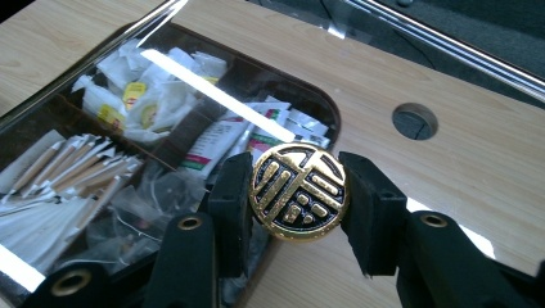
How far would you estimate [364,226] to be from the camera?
0.246 ft

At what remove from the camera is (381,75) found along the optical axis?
1.102 ft

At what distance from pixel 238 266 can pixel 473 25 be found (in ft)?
5.476

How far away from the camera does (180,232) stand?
0.063 m

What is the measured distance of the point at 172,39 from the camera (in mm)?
301

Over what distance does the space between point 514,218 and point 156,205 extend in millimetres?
315

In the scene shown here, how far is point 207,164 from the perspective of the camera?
0.230m

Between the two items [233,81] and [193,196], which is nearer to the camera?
[193,196]

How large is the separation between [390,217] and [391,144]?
244 mm

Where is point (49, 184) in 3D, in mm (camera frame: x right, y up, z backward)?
(-190, -26, -237)

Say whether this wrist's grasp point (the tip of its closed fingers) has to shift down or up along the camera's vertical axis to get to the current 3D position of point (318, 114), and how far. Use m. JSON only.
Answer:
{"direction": "up", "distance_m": 0.043}

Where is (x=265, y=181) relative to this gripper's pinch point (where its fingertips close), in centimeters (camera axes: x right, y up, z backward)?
(-1.1, -0.2, 2.4)

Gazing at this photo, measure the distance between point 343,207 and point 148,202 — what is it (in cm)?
17.2

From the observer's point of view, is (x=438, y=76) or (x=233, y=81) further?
(x=438, y=76)

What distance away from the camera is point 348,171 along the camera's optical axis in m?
0.087

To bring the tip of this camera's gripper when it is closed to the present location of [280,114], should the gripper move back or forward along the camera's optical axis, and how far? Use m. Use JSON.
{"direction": "forward", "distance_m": 0.143}

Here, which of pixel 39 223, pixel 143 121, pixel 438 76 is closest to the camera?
pixel 39 223

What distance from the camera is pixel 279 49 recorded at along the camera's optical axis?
1.176ft

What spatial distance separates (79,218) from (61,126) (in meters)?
0.122

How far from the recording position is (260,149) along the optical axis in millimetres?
240

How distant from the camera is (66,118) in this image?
0.906 ft

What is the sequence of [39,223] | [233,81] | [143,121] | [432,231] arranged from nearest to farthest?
1. [432,231]
2. [39,223]
3. [143,121]
4. [233,81]

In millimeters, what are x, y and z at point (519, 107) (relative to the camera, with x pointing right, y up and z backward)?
(279, 53, -312)

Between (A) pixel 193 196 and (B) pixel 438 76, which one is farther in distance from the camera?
(B) pixel 438 76

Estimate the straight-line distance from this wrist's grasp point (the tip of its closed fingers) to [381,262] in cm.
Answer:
4.9

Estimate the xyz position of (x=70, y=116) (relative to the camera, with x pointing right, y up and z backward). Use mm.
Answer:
(-202, 38, -278)
